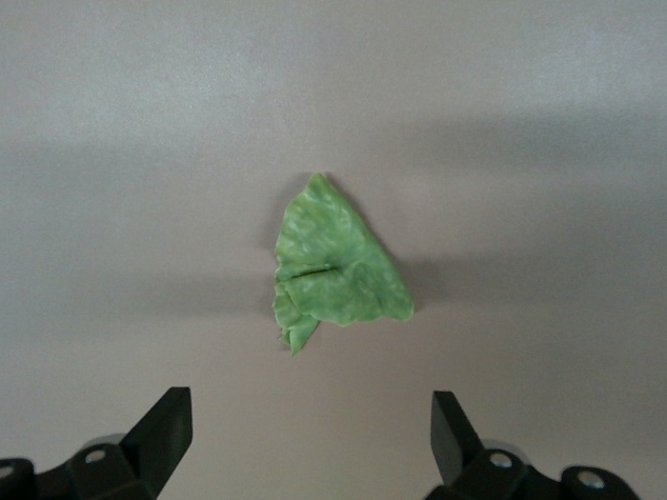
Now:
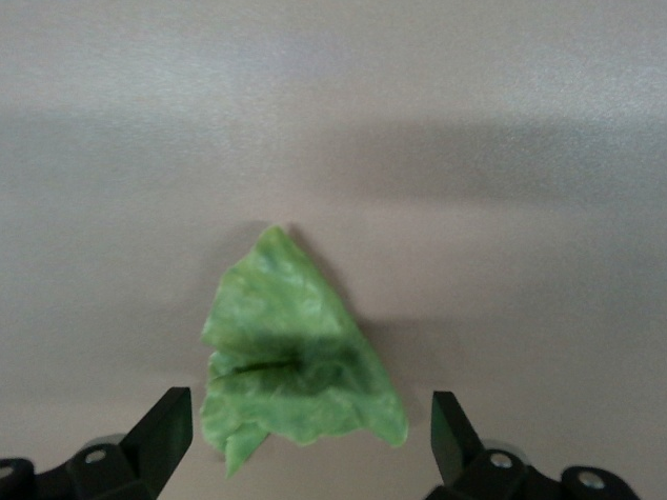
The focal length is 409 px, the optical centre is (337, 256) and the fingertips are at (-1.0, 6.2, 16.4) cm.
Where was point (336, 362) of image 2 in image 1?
[363, 263]
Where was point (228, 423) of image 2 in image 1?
[292, 314]
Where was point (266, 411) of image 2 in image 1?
[317, 303]
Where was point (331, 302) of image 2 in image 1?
[357, 220]
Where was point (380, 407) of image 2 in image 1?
[393, 292]
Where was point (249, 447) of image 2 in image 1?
[306, 334]
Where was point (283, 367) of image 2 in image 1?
[327, 270]
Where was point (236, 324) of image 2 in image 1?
[296, 239]
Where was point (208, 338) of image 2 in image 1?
[279, 249]
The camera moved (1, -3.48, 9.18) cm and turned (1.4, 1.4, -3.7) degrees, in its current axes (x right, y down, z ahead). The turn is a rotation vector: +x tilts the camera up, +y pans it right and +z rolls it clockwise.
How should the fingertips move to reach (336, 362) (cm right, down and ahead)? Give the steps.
Match in image 1: (363, 263)
Lens distortion: small
Without the rotation = (363, 263) rotated by (-1.4, -1.4, 3.7) degrees = (352, 274)
Parallax in y = 274 - 362 = -88 px
Pixels from centre = 274 - 256 = 18 px
Depth = (focal length * move down - pixels from centre * move ahead) / parallax = (409 * (-3.48) - 18 * 9.18) / (-88) = (-1423.32 - 165.24) / (-88) = -1588.56 / (-88) = 18.1 cm
Right of the camera = (x - centre x) * depth / focal length = (336 - 337) * 18.1 / 409 = 0.0 cm
Down from the camera = (y - centre y) * depth / focal length = (362 - 256) * 18.1 / 409 = 4.7 cm
From the fingertips = (right, down, depth) - fingertips = (0.0, 4.7, 18.1) - (-1.0, 6.2, 16.4) = (1.0, -1.5, 1.7) cm
If I closed now, would that point be between the fingertips? no
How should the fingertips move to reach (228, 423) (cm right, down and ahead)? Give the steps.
Match in image 1: (292, 314)
Lens distortion: small
Without the rotation = (292, 314) rotated by (-1.4, -1.4, 3.7) degrees = (278, 321)
Parallax in y = 321 - 423 = -102 px
Pixels from centre = 321 - 256 = 65 px
Depth = (focal length * move down - pixels from centre * move ahead) / parallax = (409 * (-3.48) - 65 * 9.18) / (-102) = (-1423.32 - 596.7) / (-102) = -2020.02 / (-102) = 19.8 cm
Right of the camera = (x - centre x) * depth / focal length = (228 - 337) * 19.8 / 409 = -5.3 cm
Down from the camera = (y - centre y) * depth / focal length = (423 - 256) * 19.8 / 409 = 8.1 cm
From the fingertips = (right, down, depth) - fingertips = (-5.3, 8.1, 19.8) - (-1.0, 6.2, 16.4) = (-4.3, 1.9, 3.4) cm
If I closed now, would that point be between the fingertips? no
